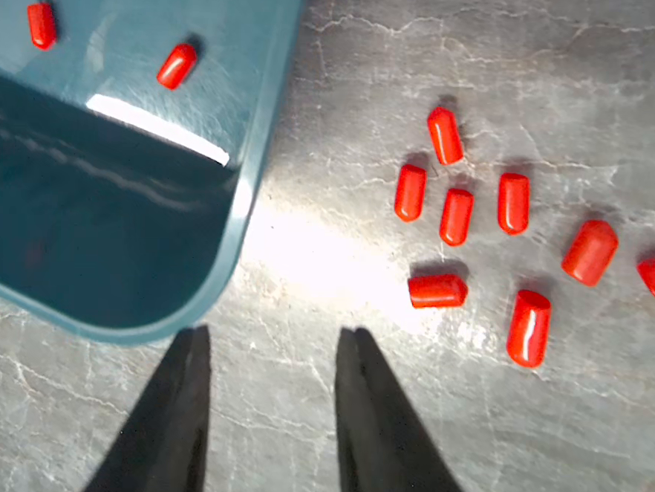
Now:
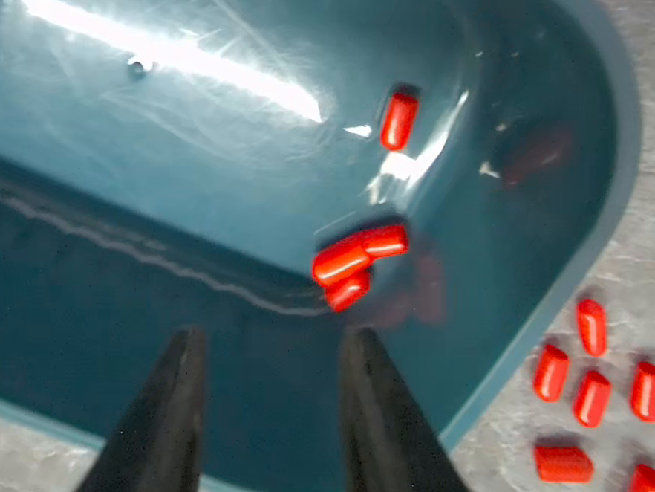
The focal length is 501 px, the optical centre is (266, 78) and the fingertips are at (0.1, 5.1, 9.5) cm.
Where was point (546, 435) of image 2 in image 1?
[422, 264]
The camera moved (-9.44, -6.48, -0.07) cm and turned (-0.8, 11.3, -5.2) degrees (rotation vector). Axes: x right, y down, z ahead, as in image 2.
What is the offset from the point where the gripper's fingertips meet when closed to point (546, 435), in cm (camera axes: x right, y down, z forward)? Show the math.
In image 1: (422, 264)
Lens distortion: small
Without the rotation = (422, 264) rotated by (0.8, -11.3, 5.2) degrees = (302, 258)
Disparity in x = 302 − 546 = -244 px
Pixels from centre = 302 − 266 = 36 px
Depth = (focal length × move right − pixels from centre × move ahead) ÷ disparity = (501 × (-9.44) − 36 × (-0.07)) ÷ (-244) = (-4729.44 − (-2.52)) ÷ (-244) = -4726.92 ÷ (-244) = 19.4 cm
Right of the camera ≈ 10.8 cm
Down from the camera ≈ 12.9 cm
From the fingertips = (right, down, depth) − fingertips = (10.8, 12.9, 19.4) − (0.1, 5.1, 9.5) = (10.7, 7.8, 9.9) cm
Between the fingers? no
